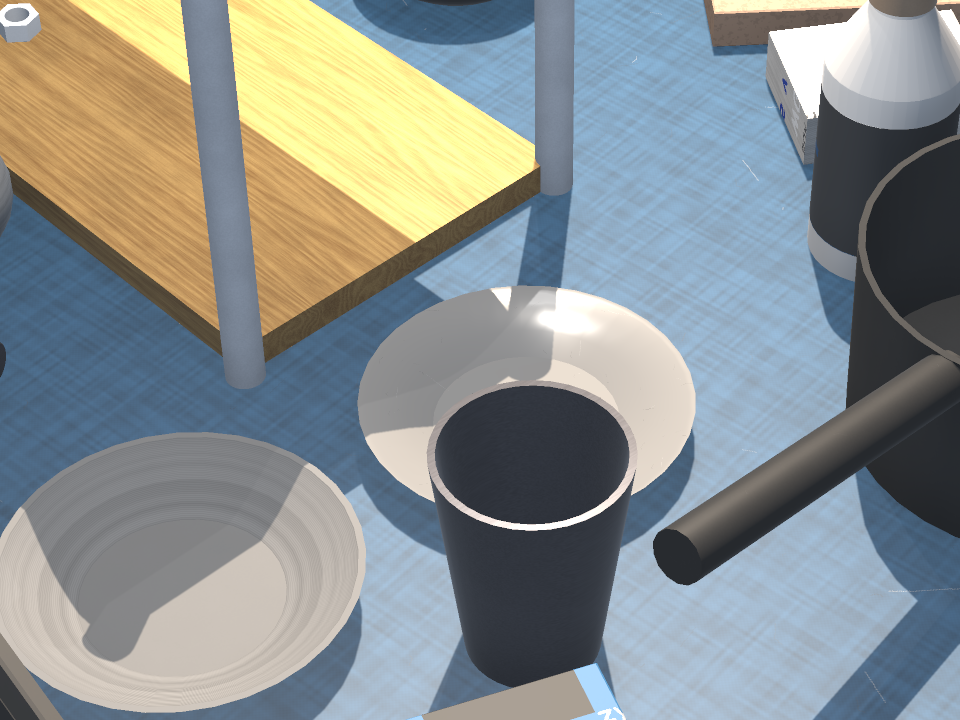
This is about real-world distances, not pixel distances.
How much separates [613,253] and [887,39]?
172 mm

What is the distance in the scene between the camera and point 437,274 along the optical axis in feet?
3.854

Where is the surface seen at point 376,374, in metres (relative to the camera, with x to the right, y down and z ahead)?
(-0.045, 0.006, 1.102)

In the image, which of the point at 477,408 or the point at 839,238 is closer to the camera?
the point at 477,408

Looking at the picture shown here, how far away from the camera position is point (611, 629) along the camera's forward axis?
3.335 feet

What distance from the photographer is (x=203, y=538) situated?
3.448 feet

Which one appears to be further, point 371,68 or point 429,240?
point 371,68

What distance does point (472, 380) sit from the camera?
1.117m

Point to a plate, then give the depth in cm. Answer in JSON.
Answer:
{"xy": [179, 572], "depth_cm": 103.7}

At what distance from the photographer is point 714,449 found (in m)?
1.089

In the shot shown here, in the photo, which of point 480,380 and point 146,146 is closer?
point 480,380

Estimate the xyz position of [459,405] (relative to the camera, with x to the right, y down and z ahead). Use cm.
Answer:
(-0.8, 1.7, 96.2)

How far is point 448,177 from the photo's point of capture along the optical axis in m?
1.201

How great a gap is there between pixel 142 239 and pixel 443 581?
0.800 feet

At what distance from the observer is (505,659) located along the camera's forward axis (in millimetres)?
982

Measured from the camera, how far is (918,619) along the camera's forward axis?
1.018 metres

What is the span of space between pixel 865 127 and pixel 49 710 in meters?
0.503

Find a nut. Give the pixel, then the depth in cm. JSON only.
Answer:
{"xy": [19, 22], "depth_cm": 128.0}
